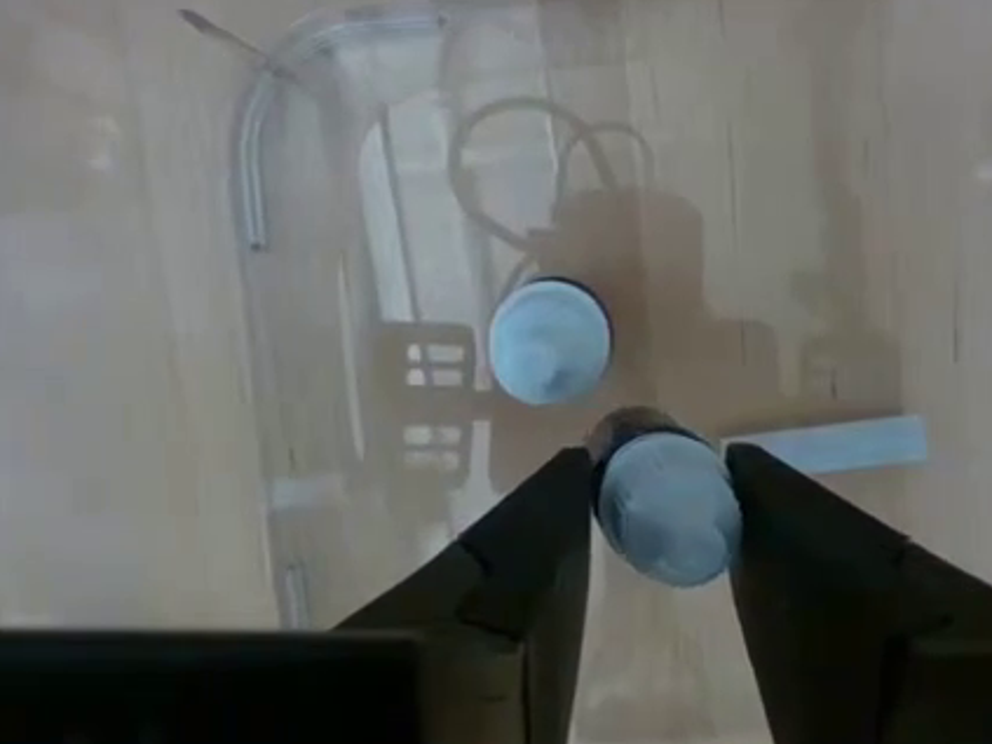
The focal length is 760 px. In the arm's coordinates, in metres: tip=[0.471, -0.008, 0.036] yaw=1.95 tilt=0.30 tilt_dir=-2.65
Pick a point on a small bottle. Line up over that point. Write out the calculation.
Small bottle: at (664, 494)
Going straight down, the gripper lands at: (666, 477)
Offset right in the image ≈ -0.001 m
Offset up in the image ≈ 0.002 m
Image right, in the arm's axes = (cos(yaw), sin(yaw)) = (cos(1.95), sin(1.95)) = (-0.370, 0.929)
Image up, in the arm's axes = (-sin(yaw), cos(yaw)) = (-0.929, -0.370)
Move = offset right · image right + offset up · image up = -0.001 · (-0.370, 0.929) + 0.002 · (-0.929, -0.370) = (-0.001, -0.002) m
New position = tip + move = (0.471, -0.008) + (-0.001, -0.002) = (0.470, -0.010) m
Length of the move = √((-0.001)² + (-0.002)²) = 0.002 m
Lined up before moving (within 0.02 m)? 0.002 < 0.02, so yes
